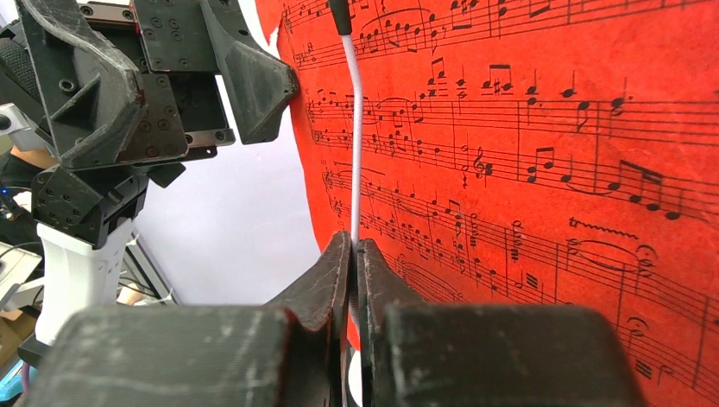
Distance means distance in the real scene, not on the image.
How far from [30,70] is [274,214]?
0.462 metres

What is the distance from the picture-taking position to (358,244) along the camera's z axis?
0.131 meters

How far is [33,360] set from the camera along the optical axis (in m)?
0.398

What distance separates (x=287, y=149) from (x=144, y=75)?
0.427 metres

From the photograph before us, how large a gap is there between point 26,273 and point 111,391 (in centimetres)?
68.8

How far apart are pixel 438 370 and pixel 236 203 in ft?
2.250

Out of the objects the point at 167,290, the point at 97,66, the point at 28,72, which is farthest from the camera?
the point at 167,290

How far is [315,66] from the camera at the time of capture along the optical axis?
16.8 cm

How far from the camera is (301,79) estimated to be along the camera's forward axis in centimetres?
17.8

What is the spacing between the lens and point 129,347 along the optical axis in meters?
0.032

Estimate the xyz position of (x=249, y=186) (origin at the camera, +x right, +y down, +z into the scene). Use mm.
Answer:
(-194, -31, 662)

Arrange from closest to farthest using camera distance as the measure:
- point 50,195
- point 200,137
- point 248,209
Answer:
point 200,137, point 50,195, point 248,209

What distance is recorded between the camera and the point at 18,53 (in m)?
0.246

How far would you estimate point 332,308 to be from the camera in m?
0.078

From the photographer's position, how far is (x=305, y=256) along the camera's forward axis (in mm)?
748

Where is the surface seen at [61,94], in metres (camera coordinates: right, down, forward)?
(-0.145, -0.053, 0.181)

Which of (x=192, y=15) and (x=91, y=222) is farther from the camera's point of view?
(x=91, y=222)

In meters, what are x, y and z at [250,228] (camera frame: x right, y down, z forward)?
(-0.205, 0.047, 0.703)

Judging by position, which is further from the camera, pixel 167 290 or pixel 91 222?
pixel 167 290

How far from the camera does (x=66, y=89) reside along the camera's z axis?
0.590ft

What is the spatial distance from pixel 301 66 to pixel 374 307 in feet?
0.436

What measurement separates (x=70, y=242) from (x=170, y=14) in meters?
0.217

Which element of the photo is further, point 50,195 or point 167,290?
point 167,290
